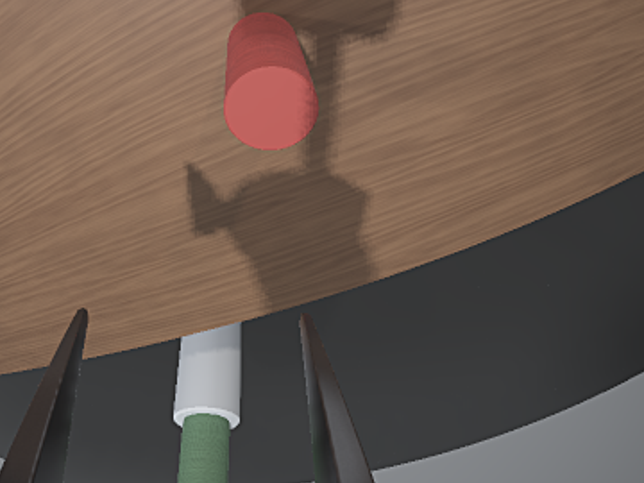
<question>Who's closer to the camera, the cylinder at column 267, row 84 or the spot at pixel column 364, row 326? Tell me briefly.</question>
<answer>The cylinder at column 267, row 84, I think.</answer>
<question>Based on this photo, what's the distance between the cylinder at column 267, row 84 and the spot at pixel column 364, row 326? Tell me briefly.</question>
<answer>Around 1.935m.</answer>
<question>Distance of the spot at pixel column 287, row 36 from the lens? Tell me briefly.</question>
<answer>Around 0.205m.</answer>
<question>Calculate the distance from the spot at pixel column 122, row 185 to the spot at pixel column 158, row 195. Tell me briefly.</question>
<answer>Roughly 0.028m in a straight line.</answer>
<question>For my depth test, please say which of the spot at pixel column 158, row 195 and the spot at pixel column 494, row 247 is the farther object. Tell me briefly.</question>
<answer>The farther one is the spot at pixel column 494, row 247.</answer>
